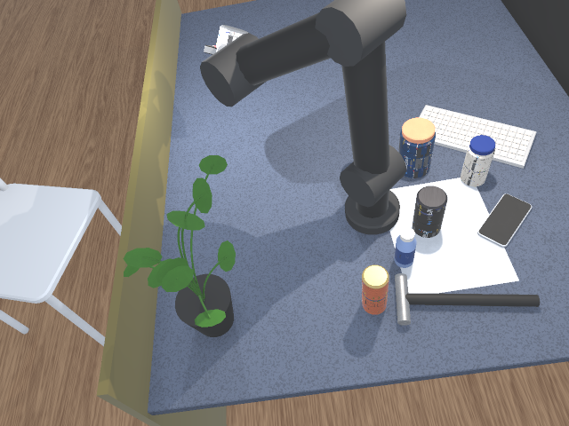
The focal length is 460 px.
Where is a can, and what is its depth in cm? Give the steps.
Position in the image: (374, 289)
Endpoints: (362, 289), (387, 289)
Apparent size = 387 - 362 = 25 px
Actual size ≈ 4.9 cm
Depth = focal length × actual size / apparent size = 460 × 4.9 / 25 = 90.2 cm
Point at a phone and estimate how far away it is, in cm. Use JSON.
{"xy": [504, 220], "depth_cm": 108.3}
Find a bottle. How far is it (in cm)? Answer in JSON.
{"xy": [405, 248], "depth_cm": 99.1}
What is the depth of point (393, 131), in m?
1.311
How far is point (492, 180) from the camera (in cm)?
116.5
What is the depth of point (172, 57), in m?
1.608
